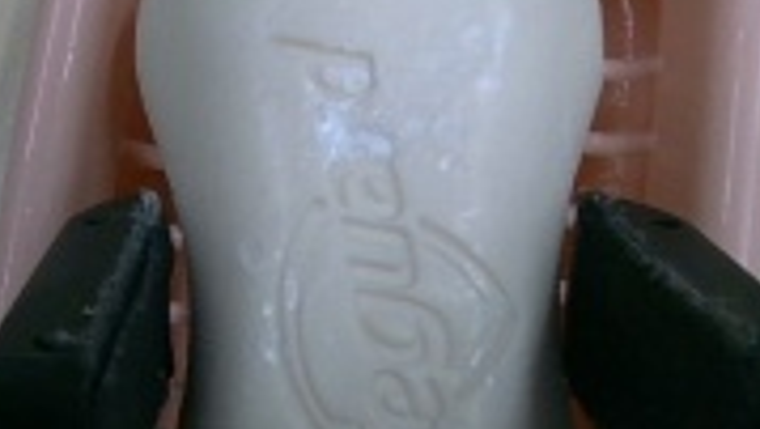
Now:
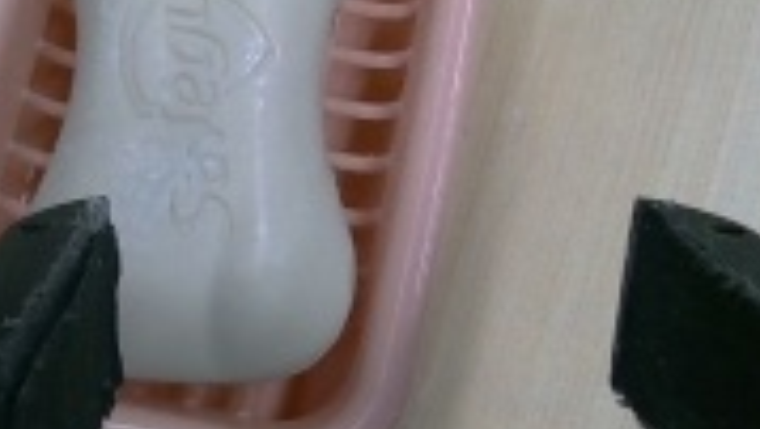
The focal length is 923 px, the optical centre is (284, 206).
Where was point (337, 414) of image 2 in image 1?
out of view
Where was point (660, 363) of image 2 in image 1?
on the gripper
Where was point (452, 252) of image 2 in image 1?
out of view
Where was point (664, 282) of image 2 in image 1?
on the gripper
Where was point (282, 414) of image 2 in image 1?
out of view
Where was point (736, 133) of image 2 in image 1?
out of view
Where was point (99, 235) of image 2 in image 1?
on the gripper
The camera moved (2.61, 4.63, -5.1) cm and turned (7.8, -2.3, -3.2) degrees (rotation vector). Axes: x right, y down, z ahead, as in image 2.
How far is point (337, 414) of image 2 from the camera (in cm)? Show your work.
Match in image 1: out of view, so can't triangulate
Depth ≈ 13.7 cm
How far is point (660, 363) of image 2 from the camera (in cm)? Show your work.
Match in image 1: it moves with the camera, so can't triangulate
Depth ≈ 9.1 cm
